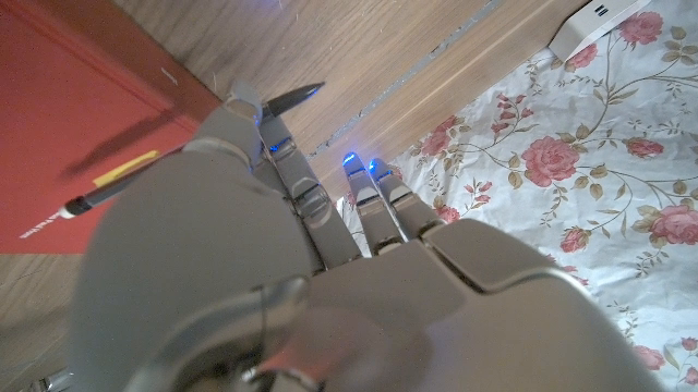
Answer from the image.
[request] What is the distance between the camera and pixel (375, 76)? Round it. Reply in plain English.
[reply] The camera sees pixel (375, 76) at a depth of 27 cm.
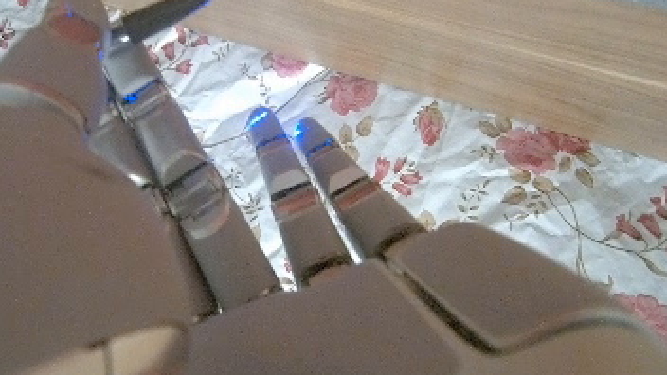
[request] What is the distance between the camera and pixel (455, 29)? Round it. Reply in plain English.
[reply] The camera sees pixel (455, 29) at a depth of 36 cm.
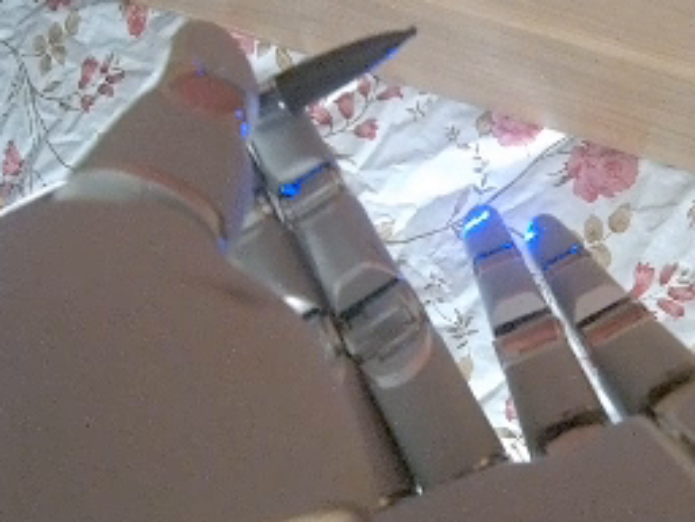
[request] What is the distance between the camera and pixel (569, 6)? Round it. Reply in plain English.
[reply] The camera sees pixel (569, 6) at a depth of 32 cm.
